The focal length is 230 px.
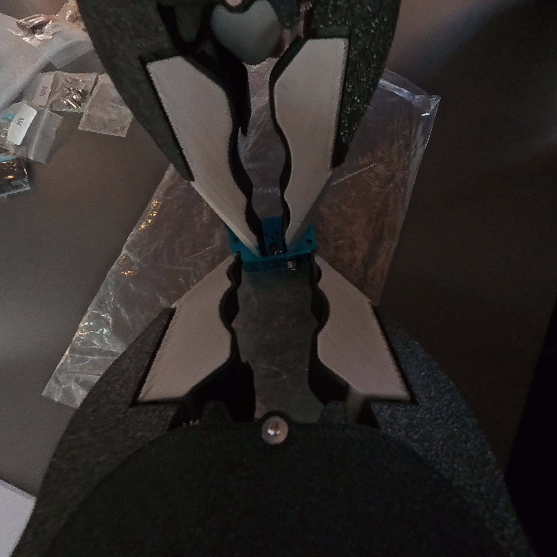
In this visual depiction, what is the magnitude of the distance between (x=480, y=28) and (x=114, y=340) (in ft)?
1.240

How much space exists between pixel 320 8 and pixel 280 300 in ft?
0.416

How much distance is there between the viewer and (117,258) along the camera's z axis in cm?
16.3

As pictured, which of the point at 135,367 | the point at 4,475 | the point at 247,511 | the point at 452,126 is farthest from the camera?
the point at 452,126

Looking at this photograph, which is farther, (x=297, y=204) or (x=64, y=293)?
(x=64, y=293)

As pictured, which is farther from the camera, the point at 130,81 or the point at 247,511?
the point at 130,81

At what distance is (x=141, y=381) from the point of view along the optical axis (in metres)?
0.065

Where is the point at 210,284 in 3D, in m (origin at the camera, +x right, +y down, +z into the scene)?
(-0.031, 0.003, 0.106)

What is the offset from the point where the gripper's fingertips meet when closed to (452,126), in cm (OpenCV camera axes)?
(13.3, -10.1, 2.6)

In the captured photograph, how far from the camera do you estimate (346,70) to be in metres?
0.078

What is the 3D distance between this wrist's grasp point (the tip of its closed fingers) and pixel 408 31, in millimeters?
232

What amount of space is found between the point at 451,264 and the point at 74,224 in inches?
10.41

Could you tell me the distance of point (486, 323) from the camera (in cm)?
14.7

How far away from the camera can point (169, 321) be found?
0.280 feet

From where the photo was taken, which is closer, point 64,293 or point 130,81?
point 130,81

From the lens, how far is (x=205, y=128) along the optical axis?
0.090 metres

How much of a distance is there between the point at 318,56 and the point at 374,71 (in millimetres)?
20

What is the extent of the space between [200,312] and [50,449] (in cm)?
14.5

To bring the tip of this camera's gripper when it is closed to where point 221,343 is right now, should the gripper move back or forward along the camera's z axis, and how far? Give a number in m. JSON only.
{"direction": "back", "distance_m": 0.076}

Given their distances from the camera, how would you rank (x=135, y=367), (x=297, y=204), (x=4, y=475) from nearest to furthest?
(x=135, y=367) → (x=297, y=204) → (x=4, y=475)

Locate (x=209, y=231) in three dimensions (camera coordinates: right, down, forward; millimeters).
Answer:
(-49, -34, 166)

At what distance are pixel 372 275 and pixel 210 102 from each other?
5.03 inches

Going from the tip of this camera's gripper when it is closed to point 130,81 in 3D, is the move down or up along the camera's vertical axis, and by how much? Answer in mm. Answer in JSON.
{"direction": "up", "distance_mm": 53}

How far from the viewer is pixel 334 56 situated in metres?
0.076

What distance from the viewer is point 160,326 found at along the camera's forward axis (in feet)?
0.272

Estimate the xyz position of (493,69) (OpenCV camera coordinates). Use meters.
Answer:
(0.174, -0.169, 0.189)

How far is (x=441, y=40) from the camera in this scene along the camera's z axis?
0.647 ft
